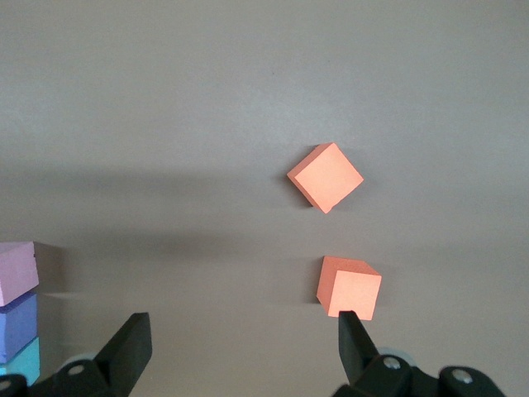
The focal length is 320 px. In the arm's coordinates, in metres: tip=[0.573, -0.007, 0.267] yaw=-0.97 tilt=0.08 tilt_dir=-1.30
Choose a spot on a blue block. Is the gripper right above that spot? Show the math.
Blue block: at (17, 314)
Spot straight below the gripper: (241, 215)
Gap right in the picture ≈ -0.277 m
Gap up in the picture ≈ -0.107 m
Picture right, in the arm's axes = (cos(yaw), sin(yaw)) = (cos(-0.97), sin(-0.97)) = (0.565, -0.825)
Picture up, in the arm's axes = (-sin(yaw), cos(yaw)) = (0.825, 0.565)
Move = gap right × picture right + gap up × picture up = -0.277 × (0.565, -0.825) + (-0.107) × (0.825, 0.565) = (-0.245, 0.168) m
New position = tip + move = (0.573, -0.007) + (-0.245, 0.168) = (0.328, 0.161) m
Distance to move = √((-0.245)² + 0.168²) = 0.297 m
Lined up (within 0.02 m)? 0.297 ≥ 0.02, so no
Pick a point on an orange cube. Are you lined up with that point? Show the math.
Orange cube: at (350, 283)
Spot straight below the gripper: (241, 215)
Gap right in the picture ≈ 0.134 m
Gap up in the picture ≈ -0.079 m
Picture right, in the arm's axes = (cos(yaw), sin(yaw)) = (cos(-0.97), sin(-0.97)) = (0.565, -0.825)
Picture up, in the arm's axes = (-sin(yaw), cos(yaw)) = (0.825, 0.565)
Move = gap right × picture right + gap up × picture up = 0.134 × (0.565, -0.825) + (-0.079) × (0.825, 0.565) = (0.011, -0.155) m
New position = tip + move = (0.573, -0.007) + (0.011, -0.155) = (0.584, -0.162) m
Distance to move = √(0.011² + (-0.155)²) = 0.155 m
Lined up (within 0.02 m)? 0.155 ≥ 0.02, so no
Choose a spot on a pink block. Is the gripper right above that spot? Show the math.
Pink block: at (19, 277)
Spot straight below the gripper: (241, 215)
Gap right in the picture ≈ -0.272 m
Gap up in the picture ≈ -0.061 m
Picture right, in the arm's axes = (cos(yaw), sin(yaw)) = (cos(-0.97), sin(-0.97)) = (0.565, -0.825)
Picture up, in the arm's axes = (-sin(yaw), cos(yaw)) = (0.825, 0.565)
Move = gap right × picture right + gap up × picture up = -0.272 × (0.565, -0.825) + (-0.061) × (0.825, 0.565) = (-0.204, 0.190) m
New position = tip + move = (0.573, -0.007) + (-0.204, 0.190) = (0.369, 0.183) m
Distance to move = √((-0.204)² + 0.190²) = 0.279 m
Lined up (within 0.02 m)? 0.279 ≥ 0.02, so no
